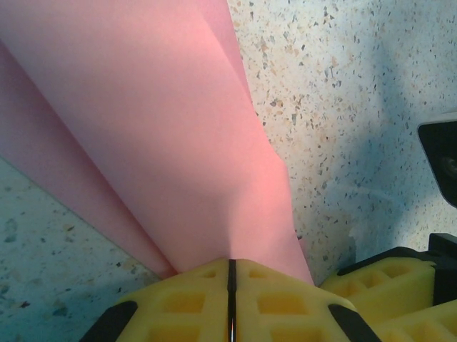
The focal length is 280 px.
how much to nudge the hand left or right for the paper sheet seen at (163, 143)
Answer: left: 0.018 m
